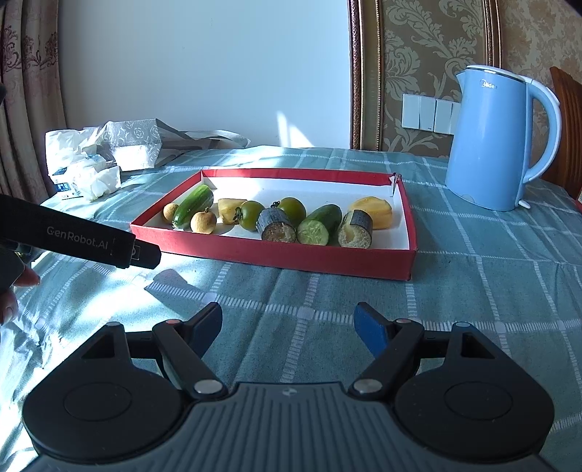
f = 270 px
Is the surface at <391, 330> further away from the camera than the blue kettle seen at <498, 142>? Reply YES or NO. NO
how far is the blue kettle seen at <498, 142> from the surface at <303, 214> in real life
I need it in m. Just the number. 0.329
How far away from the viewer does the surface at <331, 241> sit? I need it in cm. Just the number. 28.3
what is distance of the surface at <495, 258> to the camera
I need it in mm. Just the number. 250
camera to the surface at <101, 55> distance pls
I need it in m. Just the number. 0.682
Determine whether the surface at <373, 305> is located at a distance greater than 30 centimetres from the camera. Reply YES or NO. NO
